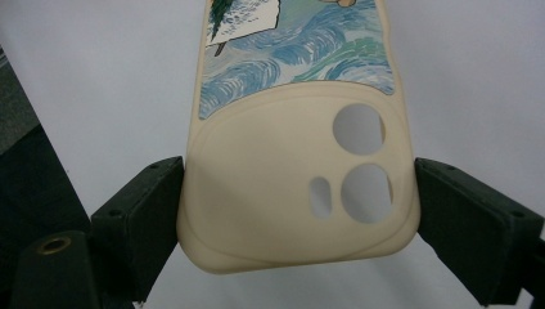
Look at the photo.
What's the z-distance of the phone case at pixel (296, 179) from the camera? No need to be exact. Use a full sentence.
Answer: In camera coordinates, the phone case at pixel (296, 179) has a depth of 8 cm.
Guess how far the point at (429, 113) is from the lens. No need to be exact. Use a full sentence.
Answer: The point at (429, 113) appears at a camera distance of 17 cm.
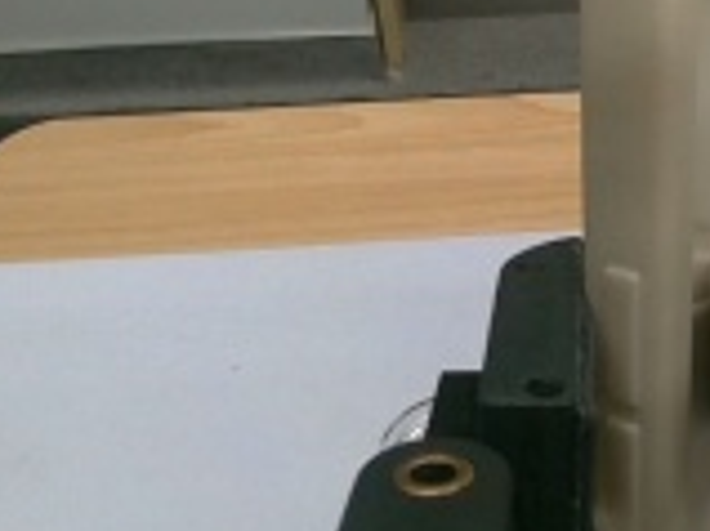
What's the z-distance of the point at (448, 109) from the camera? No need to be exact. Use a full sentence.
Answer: In camera coordinates, the point at (448, 109) has a depth of 36 cm.
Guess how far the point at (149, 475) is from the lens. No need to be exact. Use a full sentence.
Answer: The point at (149, 475) appears at a camera distance of 24 cm.
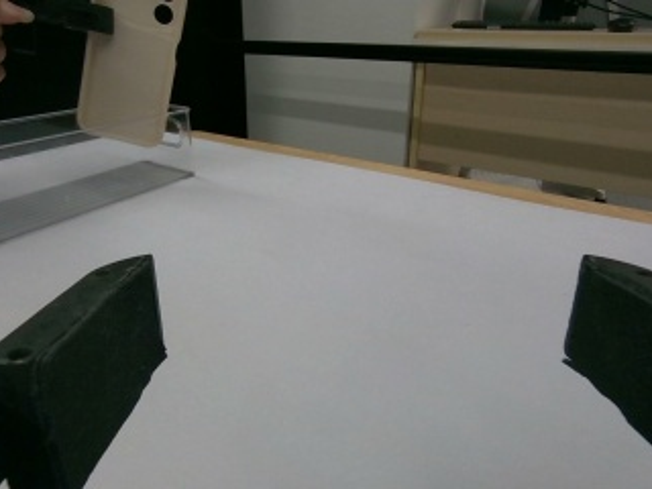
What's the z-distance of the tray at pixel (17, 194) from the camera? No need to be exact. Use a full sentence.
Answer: In camera coordinates, the tray at pixel (17, 194) has a depth of 35 cm.
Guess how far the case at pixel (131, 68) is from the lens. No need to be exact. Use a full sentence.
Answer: The case at pixel (131, 68) appears at a camera distance of 42 cm.
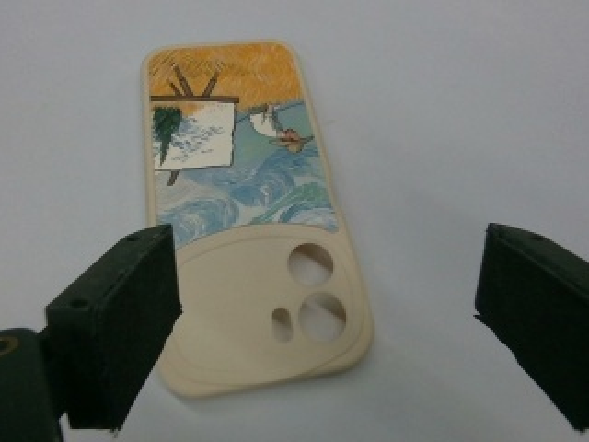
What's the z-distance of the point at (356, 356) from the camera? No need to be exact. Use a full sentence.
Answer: In camera coordinates, the point at (356, 356) has a depth of 15 cm.
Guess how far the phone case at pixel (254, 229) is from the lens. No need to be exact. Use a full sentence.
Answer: The phone case at pixel (254, 229) appears at a camera distance of 17 cm.
